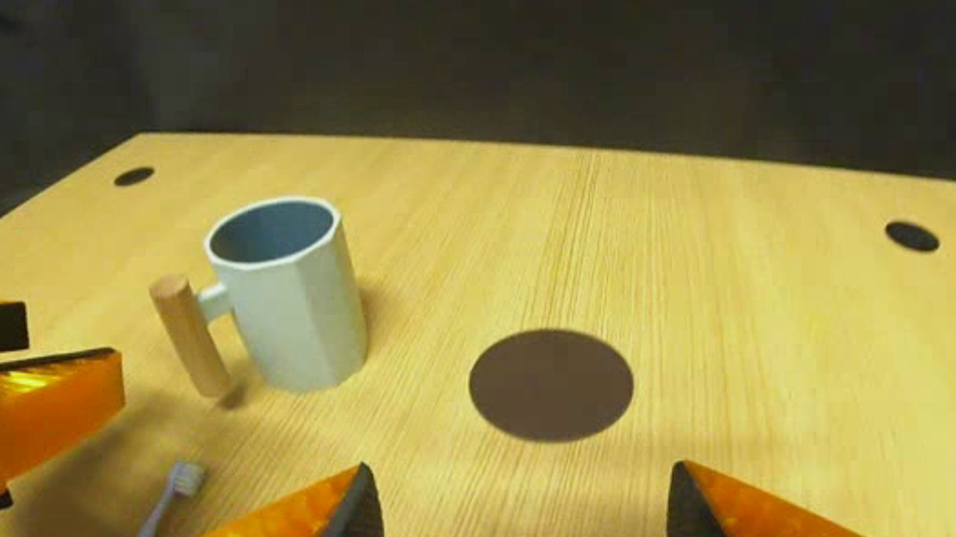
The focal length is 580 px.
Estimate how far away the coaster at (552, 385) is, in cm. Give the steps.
True size ≈ 10.1 cm
Edge pixels: (468, 386), (632, 386)
Apparent size = 632 - 468 = 164 px
Depth = focal length · true size / apparent size = 580 · 10.1 / 164 = 35.7 cm
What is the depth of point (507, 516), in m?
0.260
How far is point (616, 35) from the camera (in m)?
0.561
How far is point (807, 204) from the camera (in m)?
0.540
